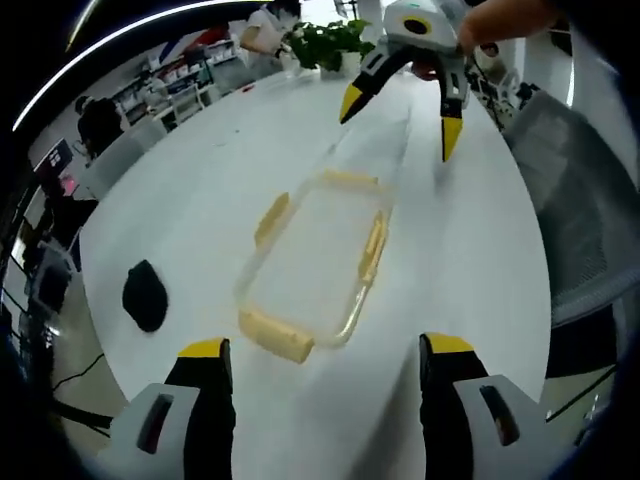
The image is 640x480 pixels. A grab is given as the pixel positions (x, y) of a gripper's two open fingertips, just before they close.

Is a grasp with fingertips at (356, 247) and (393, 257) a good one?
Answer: Yes

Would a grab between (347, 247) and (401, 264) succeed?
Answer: Yes

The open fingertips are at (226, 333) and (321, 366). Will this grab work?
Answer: No

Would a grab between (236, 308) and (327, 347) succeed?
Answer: Yes

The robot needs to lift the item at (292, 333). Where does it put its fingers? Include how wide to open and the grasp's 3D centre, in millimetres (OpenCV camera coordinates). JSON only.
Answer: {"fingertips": [[233, 316], [327, 348]], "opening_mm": 85, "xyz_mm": [-39, 72, 153]}

